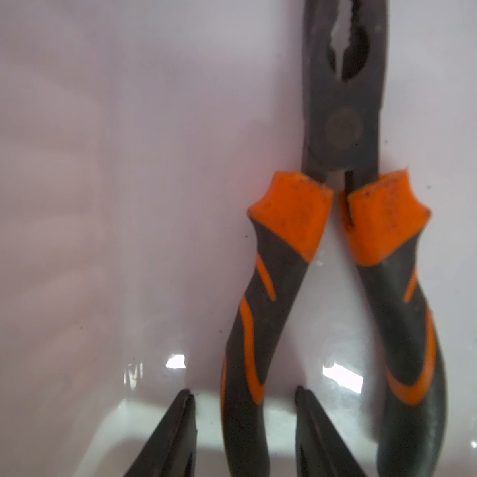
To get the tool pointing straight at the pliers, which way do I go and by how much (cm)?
3.2 centimeters right and 6.5 centimeters up
